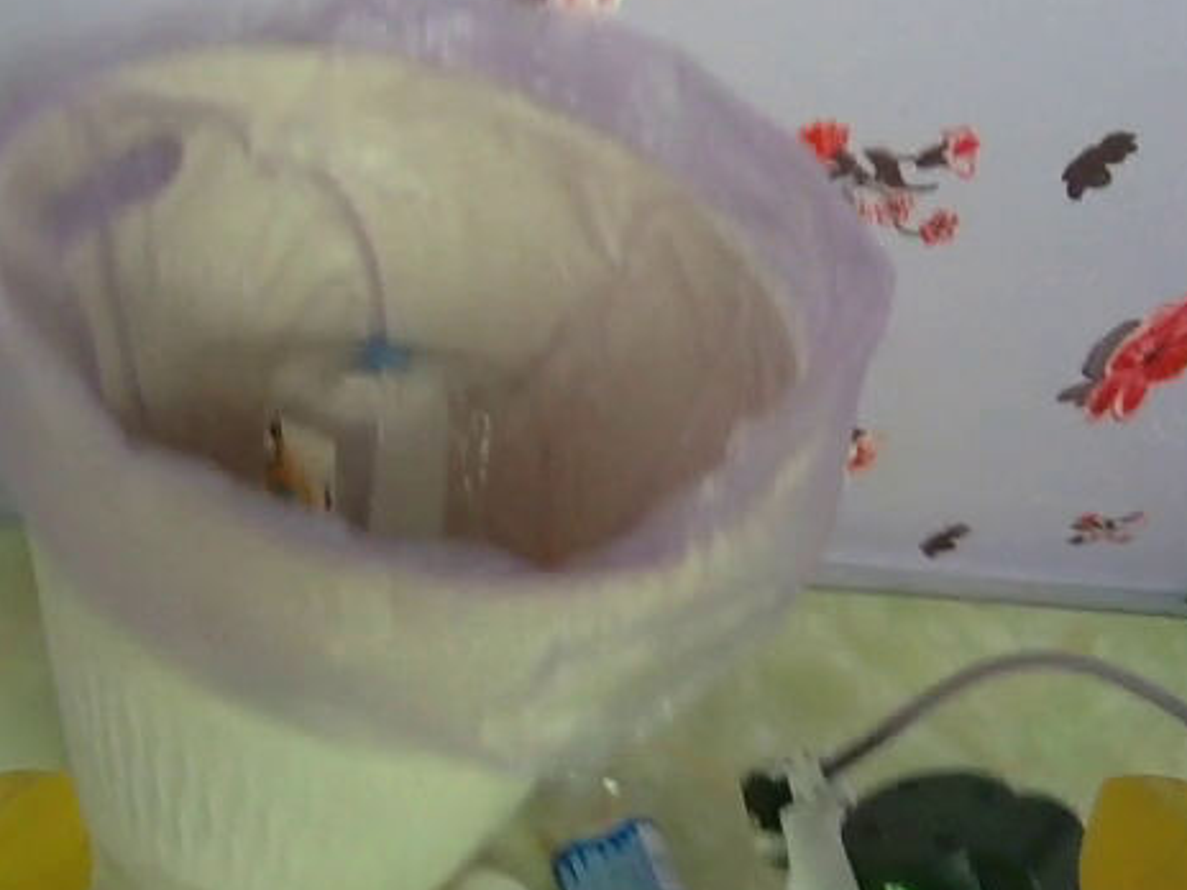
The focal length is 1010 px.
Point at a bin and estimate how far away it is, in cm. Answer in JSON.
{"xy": [395, 579], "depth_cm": 23.1}
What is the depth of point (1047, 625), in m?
0.771
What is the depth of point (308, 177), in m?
0.424
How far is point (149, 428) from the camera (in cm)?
43.2
